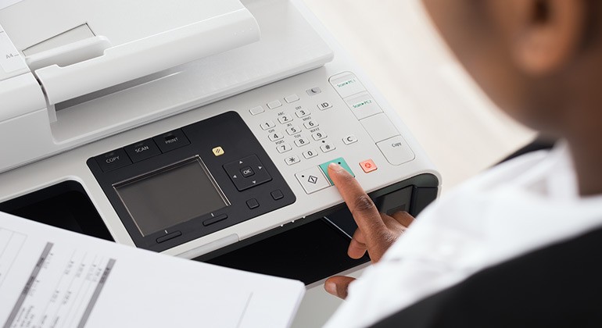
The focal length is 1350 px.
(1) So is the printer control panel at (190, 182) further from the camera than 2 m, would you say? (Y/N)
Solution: N.
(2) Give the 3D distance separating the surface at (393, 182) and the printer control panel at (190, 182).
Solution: The 3D distance between the surface at (393, 182) and the printer control panel at (190, 182) comes to 0.18 m.
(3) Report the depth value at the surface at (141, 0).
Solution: From the lens, the surface at (141, 0) is about 1.24 m away.
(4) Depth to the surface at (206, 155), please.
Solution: In this image, the depth of the surface at (206, 155) is roughly 1.23 m.
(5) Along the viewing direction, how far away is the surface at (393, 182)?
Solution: The surface at (393, 182) is at a depth of 1.22 m.
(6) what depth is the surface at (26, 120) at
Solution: From the look of it, the surface at (26, 120) is 1.15 m from the camera.
